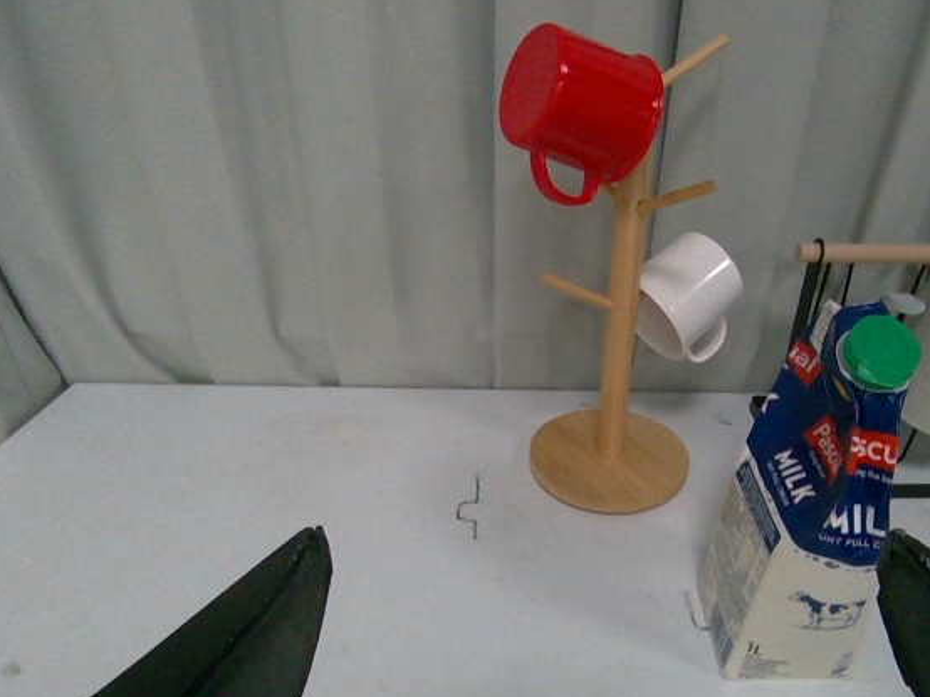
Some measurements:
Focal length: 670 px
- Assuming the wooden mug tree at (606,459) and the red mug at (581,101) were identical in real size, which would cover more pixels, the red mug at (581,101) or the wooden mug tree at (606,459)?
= the red mug
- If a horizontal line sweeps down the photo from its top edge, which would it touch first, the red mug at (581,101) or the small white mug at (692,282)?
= the red mug
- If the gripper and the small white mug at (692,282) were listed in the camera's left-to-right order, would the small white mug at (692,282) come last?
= yes
